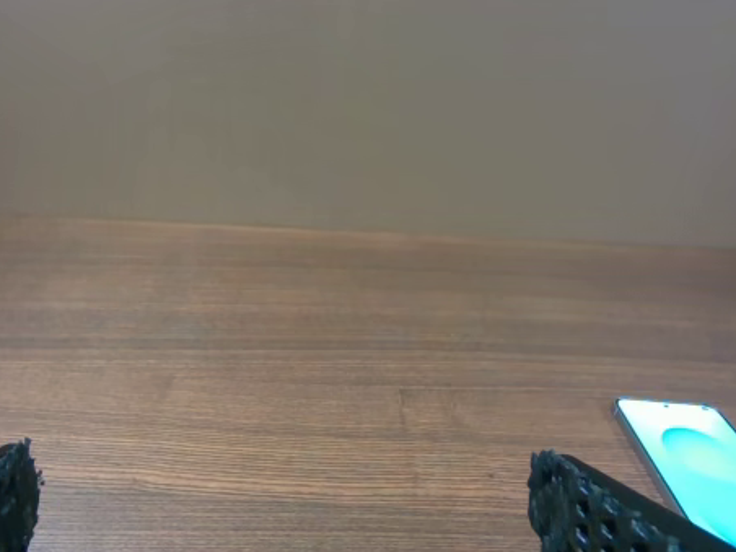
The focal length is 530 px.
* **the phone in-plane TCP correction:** 0.253 meters to the right and 0.168 meters down
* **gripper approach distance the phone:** 0.164 meters
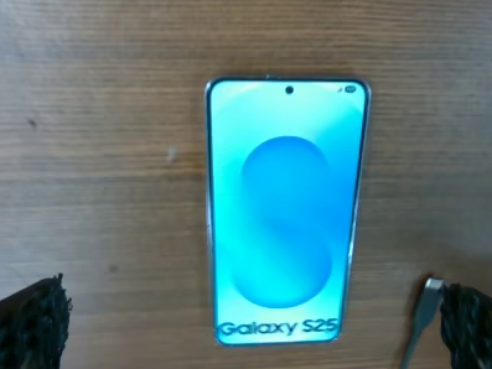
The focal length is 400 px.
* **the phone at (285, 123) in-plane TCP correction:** 0.010 meters to the right and 0.010 meters up
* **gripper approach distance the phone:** 0.096 meters
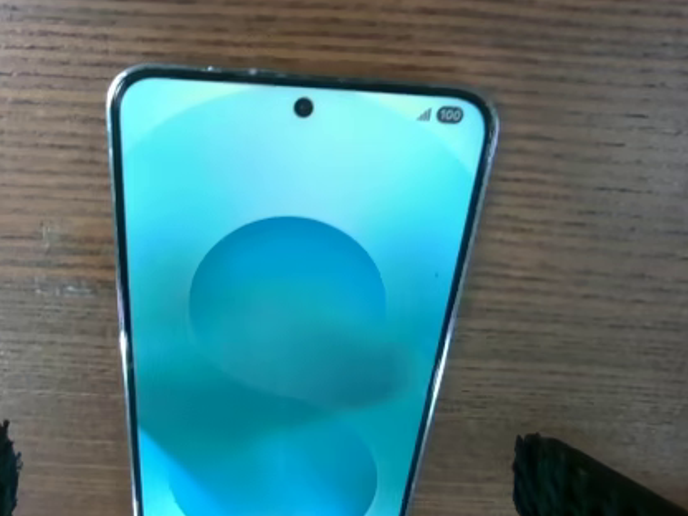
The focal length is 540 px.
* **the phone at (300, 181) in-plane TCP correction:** 0.005 meters to the right and 0.042 meters up
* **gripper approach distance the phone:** 0.030 meters
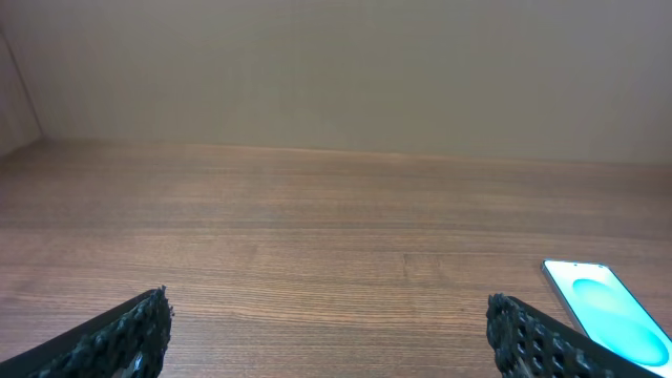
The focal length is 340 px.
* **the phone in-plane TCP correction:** 0.250 meters to the right and 0.168 meters down
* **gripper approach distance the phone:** 0.158 meters
